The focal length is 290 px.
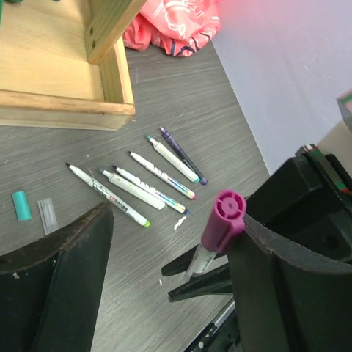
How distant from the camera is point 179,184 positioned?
0.438 meters

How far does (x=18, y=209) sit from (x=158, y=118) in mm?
247

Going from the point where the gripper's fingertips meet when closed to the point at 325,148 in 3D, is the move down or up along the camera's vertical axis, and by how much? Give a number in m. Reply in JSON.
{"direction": "up", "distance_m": 0.033}

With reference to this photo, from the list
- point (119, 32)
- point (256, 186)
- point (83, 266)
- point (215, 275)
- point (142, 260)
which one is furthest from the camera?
point (256, 186)

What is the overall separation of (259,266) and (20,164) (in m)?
0.300

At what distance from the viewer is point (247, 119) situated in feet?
2.171

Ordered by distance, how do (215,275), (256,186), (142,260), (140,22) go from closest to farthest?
(215,275) < (142,260) < (140,22) < (256,186)

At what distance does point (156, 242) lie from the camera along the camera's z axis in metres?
0.398

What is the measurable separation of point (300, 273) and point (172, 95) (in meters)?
0.457

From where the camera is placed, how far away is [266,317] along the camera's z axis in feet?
0.272

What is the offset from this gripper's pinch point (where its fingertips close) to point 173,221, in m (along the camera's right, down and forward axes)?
(0.001, 0.050, 0.276)

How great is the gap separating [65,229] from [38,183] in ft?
0.800

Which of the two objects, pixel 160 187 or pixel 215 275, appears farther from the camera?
pixel 160 187

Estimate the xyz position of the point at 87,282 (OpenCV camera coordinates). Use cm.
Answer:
(-3.3, 3.9, 10.5)

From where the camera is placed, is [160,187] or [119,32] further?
[160,187]

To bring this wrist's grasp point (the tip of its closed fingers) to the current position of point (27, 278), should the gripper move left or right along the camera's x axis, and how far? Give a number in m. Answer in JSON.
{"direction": "left", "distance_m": 0.028}

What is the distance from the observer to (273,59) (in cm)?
58.9

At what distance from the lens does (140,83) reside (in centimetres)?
45.1

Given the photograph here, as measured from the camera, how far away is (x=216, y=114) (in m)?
0.554

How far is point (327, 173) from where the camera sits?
0.157 m

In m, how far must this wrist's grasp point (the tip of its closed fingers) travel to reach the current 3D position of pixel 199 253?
0.029

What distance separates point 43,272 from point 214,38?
66.9 centimetres

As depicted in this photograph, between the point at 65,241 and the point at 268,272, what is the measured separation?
63 mm

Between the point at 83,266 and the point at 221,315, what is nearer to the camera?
the point at 83,266

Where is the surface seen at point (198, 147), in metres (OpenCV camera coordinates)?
(0.039, -0.049, 0.499)

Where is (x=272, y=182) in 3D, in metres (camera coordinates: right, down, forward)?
(0.057, 0.004, 0.170)

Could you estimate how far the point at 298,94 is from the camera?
1.909ft
